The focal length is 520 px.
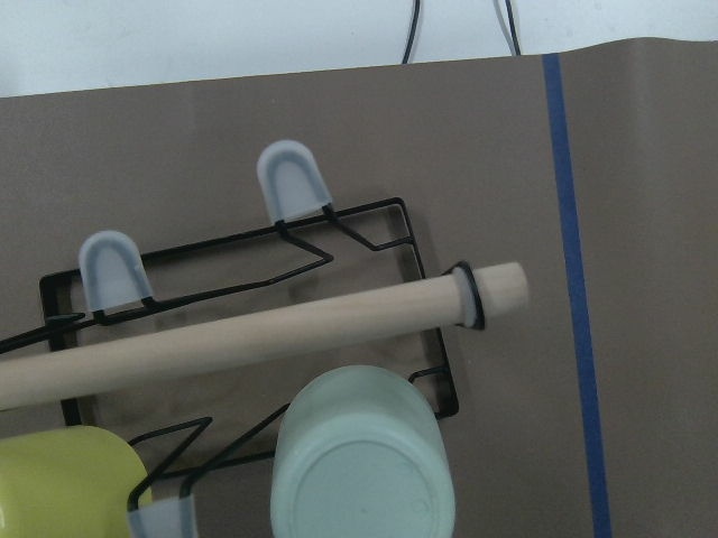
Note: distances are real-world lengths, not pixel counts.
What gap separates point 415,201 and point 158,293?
17.2 centimetres

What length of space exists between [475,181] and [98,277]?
23.1 cm

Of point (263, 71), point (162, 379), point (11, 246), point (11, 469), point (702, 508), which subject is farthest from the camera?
point (263, 71)

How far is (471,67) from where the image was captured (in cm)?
33.2

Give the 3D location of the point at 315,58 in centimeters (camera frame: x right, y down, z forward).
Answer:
(-3.7, -18.1, 44.4)

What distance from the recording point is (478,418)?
314 mm

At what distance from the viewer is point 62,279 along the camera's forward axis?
32.6cm

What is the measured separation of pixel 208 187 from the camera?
33.4 centimetres

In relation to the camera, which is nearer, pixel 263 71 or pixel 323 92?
pixel 323 92

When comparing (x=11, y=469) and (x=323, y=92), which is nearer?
(x=11, y=469)

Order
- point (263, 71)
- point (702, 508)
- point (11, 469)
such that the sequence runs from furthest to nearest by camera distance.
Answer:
point (263, 71), point (702, 508), point (11, 469)

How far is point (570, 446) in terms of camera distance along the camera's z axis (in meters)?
0.31

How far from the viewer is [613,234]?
31.9cm

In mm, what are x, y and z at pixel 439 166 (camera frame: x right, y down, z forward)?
(50, -66, 328)

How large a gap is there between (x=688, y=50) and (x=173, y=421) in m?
0.40

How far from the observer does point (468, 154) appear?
32.8 centimetres

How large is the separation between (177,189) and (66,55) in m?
0.23

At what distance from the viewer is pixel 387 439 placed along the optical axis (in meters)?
0.16

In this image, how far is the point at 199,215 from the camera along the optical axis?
33.3cm

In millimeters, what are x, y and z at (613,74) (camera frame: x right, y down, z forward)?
(159, -123, 325)

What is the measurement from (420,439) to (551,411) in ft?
0.59

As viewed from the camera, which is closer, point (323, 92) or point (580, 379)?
point (580, 379)

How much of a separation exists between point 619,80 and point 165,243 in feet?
1.00
